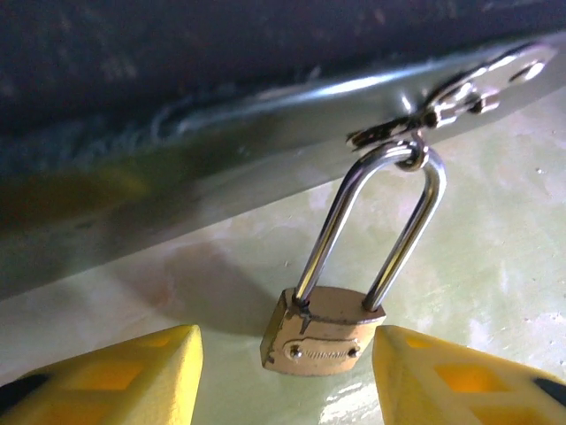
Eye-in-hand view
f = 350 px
Is the small brass padlock near (323, 340) nearer to the camera than pixel (286, 235), or the other way round? Answer in JSON.
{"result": "small brass padlock near (323, 340)"}
I'd like the distance from the camera to pixel (325, 206). Measure in cm. Answer in JSON.
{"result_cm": 12.5}
Can you estimate how far the small brass padlock near (323, 340) is from pixel (501, 194) in cm? Answer in JSON.
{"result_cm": 11.4}
Guess how far pixel (506, 124) is from the lens. Measure in cm. Answer in JSON.
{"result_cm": 16.4}
Tell me how far into the scene pixel (522, 146) sits, measured from the camera. Measure in cm. Answer in JSON.
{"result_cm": 16.4}
